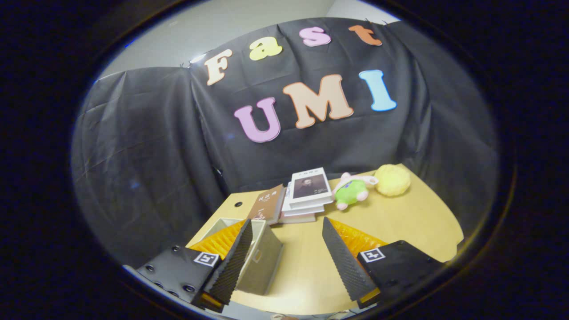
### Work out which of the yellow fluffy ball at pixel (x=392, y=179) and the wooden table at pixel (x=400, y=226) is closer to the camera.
the wooden table

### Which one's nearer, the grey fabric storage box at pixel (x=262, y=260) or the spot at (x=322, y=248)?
the grey fabric storage box at pixel (x=262, y=260)

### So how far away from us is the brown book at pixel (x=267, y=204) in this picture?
0.623 m

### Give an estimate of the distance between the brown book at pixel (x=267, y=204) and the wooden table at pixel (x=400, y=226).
0.554 m

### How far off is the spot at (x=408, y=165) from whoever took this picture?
0.713 m

